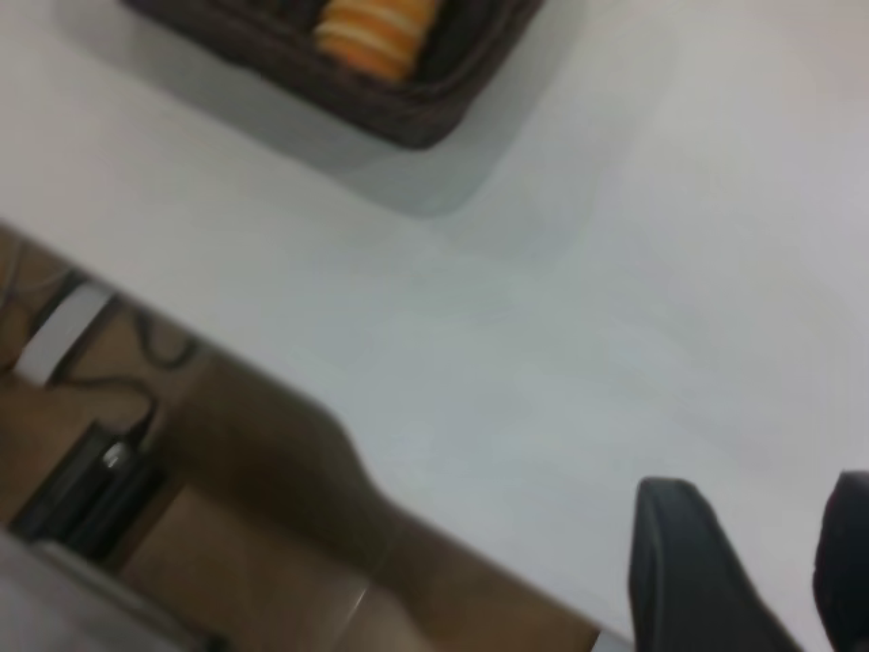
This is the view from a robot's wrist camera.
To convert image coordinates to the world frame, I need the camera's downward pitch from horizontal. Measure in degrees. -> 69 deg
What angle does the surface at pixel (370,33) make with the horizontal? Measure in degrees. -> 24 deg
